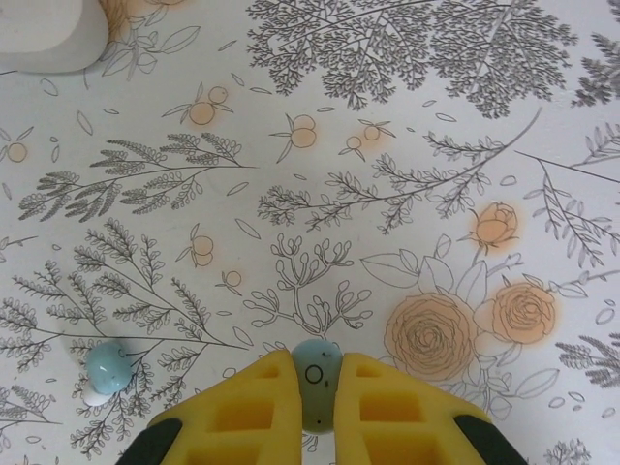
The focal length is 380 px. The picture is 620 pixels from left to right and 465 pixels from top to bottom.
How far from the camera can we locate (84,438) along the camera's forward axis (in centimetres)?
16.8

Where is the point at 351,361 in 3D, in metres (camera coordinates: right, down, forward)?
(0.009, 0.029, 0.086)

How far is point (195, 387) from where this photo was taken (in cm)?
16.7

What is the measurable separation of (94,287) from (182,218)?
0.169 ft

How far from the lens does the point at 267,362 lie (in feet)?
0.280

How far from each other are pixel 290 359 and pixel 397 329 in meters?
0.089

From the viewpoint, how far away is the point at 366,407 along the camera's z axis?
0.071 metres

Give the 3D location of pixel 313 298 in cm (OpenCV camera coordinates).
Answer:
(0.0, 2.9, 16.6)

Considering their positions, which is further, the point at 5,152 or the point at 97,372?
the point at 5,152

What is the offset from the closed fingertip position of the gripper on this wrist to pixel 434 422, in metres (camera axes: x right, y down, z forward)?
(0.019, -0.005, -0.032)

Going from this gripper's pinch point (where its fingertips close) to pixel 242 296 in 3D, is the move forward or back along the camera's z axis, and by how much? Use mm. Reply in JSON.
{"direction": "forward", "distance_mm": 74}

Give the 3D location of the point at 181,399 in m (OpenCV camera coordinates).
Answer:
(-0.058, 0.074, 0.167)

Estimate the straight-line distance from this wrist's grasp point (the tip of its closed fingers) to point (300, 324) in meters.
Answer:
0.073

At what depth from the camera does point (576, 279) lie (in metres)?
0.161

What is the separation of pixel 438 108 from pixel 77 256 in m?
0.177

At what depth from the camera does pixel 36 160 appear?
0.175 meters

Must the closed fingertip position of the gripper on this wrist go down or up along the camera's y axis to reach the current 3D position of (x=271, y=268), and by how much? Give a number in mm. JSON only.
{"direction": "up", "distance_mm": 19}

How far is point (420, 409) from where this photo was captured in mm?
67

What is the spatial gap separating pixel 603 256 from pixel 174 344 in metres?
0.191

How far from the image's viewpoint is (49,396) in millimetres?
170

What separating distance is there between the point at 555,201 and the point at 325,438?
0.143 meters

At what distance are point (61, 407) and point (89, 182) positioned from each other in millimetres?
103

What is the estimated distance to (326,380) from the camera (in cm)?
8.4
